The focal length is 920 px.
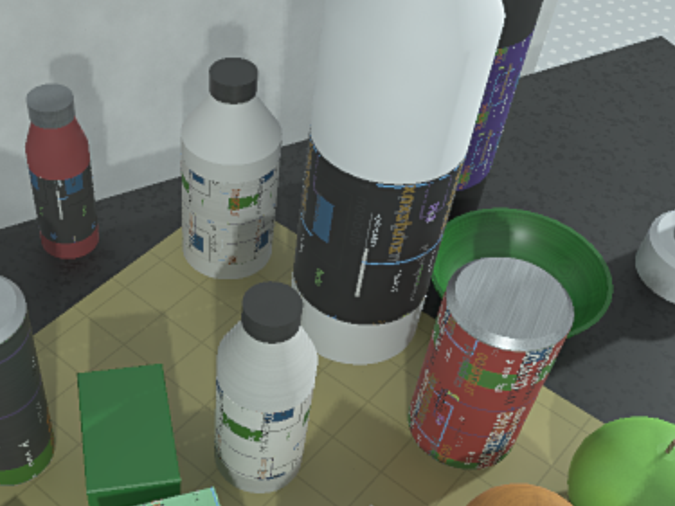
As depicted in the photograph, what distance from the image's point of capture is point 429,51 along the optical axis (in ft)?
1.46

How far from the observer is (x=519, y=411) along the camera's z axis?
0.52 meters

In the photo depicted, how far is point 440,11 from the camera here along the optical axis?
44.1 cm

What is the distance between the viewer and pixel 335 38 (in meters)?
0.46

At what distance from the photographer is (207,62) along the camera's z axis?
851mm
